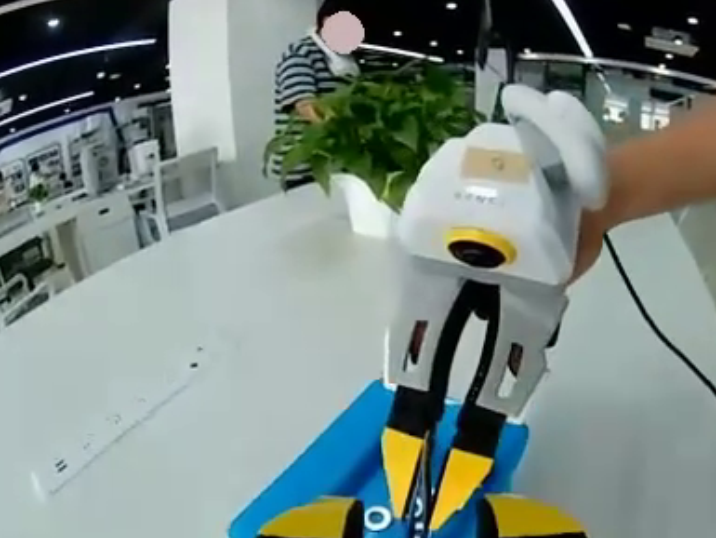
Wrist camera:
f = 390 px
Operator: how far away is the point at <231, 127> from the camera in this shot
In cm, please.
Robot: 290.4 cm.
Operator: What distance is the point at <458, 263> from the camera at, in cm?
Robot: 17.6 cm.
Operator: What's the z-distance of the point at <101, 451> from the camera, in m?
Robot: 0.294 m.
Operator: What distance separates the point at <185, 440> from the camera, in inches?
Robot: 12.2 in.
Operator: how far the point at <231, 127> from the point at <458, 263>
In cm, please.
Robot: 314.6 cm.
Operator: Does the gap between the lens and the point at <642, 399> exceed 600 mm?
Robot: No.
